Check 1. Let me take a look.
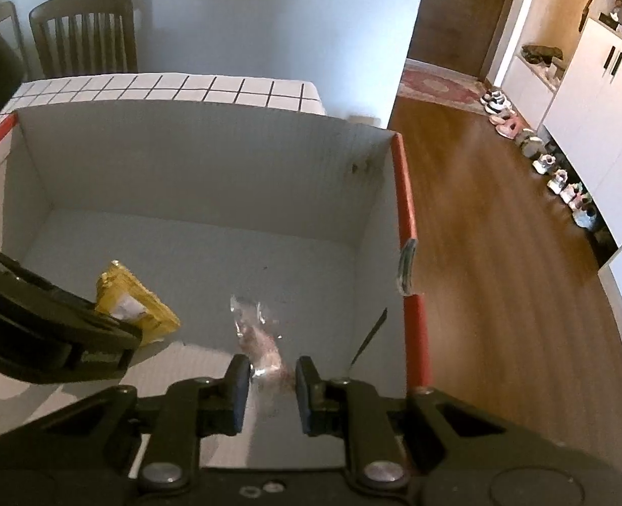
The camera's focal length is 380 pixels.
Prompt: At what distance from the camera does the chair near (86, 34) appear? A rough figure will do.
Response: Approximately 90 centimetres.

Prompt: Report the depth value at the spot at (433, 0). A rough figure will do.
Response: About 213 centimetres.

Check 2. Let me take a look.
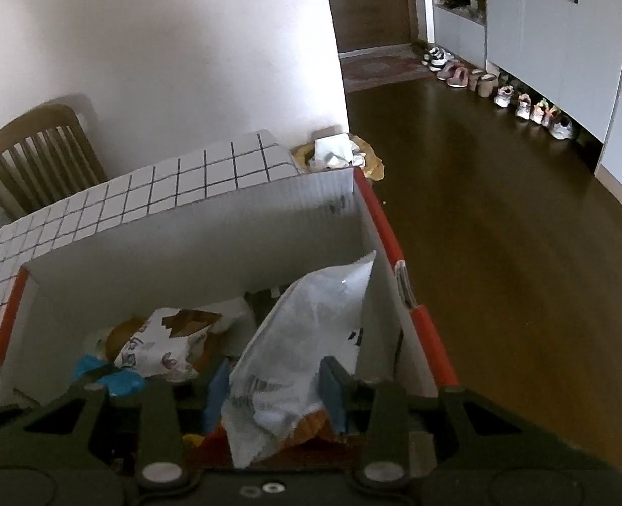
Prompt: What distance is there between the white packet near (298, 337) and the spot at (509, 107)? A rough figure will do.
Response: roughly 234 centimetres

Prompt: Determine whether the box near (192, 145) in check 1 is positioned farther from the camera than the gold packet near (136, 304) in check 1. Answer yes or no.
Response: yes

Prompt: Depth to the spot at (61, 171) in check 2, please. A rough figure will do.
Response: Depth: 104 centimetres.

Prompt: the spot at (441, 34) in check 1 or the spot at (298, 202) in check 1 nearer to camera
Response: The spot at (298, 202) in check 1, it seems.

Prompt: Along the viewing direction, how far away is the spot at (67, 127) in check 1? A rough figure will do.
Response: It's about 22 centimetres away.

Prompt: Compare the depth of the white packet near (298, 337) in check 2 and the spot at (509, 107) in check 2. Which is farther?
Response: Farther: the spot at (509, 107) in check 2

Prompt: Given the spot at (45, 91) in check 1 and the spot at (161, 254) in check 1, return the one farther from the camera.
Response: That's the spot at (45, 91) in check 1.

